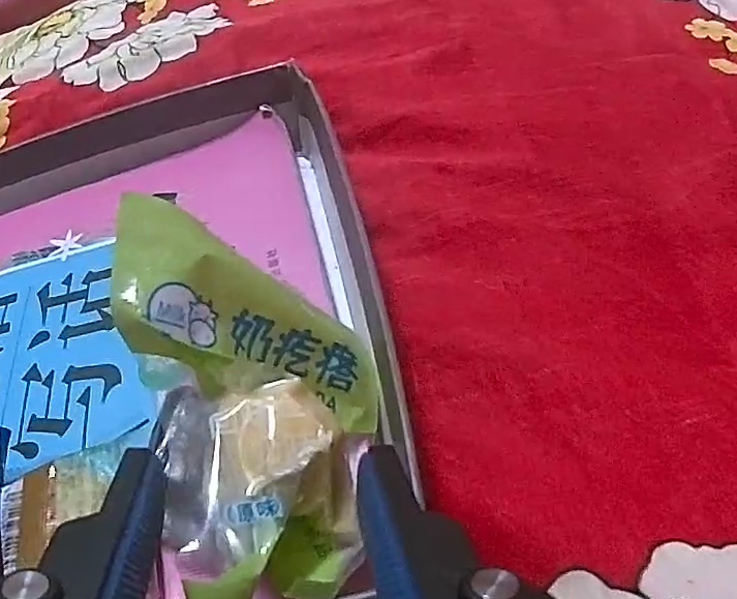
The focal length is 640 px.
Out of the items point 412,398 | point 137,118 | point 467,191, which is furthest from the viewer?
point 137,118

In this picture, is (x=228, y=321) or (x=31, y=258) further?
(x=31, y=258)

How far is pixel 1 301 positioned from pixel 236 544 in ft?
0.593

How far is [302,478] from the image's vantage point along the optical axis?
10.5 centimetres

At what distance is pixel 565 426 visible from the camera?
6.02 inches

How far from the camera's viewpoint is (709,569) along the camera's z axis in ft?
0.374

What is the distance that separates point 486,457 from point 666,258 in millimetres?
92

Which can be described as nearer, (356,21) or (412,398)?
(412,398)

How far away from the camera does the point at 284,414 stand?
0.365 ft

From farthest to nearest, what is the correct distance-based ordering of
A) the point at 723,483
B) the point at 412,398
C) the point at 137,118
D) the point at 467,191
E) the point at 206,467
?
1. the point at 137,118
2. the point at 467,191
3. the point at 412,398
4. the point at 723,483
5. the point at 206,467

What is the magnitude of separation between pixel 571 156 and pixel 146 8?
1.091ft

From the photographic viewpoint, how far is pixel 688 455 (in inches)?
5.48

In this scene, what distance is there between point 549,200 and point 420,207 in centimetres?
4.6

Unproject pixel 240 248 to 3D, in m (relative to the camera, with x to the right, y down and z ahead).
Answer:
(-0.045, -0.018, 0.223)

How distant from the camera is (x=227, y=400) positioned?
0.370 ft

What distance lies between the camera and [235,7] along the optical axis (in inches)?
14.81

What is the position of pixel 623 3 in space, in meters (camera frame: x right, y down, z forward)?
(0.148, -0.161, 0.306)

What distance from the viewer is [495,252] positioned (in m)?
0.200

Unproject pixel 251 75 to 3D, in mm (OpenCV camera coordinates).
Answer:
(-48, -98, 260)

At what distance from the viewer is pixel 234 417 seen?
111 mm

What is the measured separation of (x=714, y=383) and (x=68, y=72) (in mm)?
351

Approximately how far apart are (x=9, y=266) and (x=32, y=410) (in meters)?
0.087

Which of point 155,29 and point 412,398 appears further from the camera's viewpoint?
point 155,29
